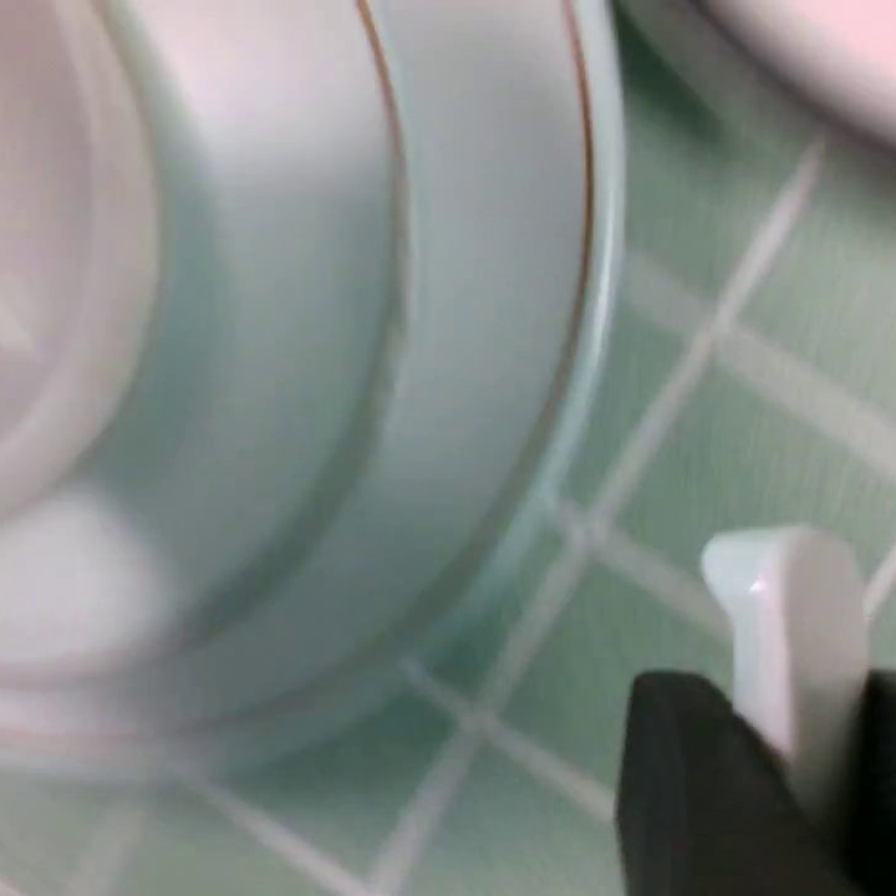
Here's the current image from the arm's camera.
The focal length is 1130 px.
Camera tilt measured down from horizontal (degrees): 83°
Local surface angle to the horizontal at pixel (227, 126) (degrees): 9°
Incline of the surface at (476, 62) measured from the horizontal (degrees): 28°
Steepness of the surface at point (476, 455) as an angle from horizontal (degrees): 22°
